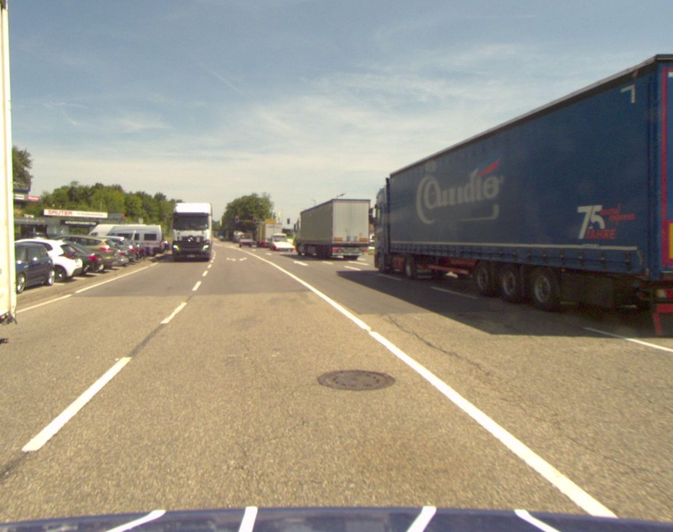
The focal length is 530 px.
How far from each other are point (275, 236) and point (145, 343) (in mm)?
62903

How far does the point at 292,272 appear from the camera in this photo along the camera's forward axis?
2203 cm

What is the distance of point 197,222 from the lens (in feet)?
115

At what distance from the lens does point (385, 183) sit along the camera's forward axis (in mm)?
23172

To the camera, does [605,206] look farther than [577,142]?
No

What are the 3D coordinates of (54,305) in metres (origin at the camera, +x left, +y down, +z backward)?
(7.46, 1.06, -12.80)

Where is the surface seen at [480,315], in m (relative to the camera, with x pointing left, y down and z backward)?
(-2.58, 0.91, -10.54)

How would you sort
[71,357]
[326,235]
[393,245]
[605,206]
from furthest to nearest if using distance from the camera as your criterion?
[326,235], [393,245], [605,206], [71,357]

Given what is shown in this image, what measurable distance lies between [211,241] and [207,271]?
29.3 ft

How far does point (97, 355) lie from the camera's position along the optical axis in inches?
291

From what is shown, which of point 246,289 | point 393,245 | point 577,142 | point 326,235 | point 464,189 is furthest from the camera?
point 326,235

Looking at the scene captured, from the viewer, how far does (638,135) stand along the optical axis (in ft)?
27.5

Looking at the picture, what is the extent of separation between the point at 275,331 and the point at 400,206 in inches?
462

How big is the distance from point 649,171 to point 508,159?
4084 mm

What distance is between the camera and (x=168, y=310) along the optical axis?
39.9 feet

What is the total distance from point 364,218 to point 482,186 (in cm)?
2154

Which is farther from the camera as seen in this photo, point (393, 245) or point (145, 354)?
point (393, 245)

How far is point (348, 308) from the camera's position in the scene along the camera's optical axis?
11.5 meters

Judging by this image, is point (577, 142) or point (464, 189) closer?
point (577, 142)

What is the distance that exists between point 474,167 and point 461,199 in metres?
1.16

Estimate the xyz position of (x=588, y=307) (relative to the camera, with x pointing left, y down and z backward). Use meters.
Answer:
(-4.25, 0.70, -10.10)

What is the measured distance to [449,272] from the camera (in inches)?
673

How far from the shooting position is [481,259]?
15.0 metres
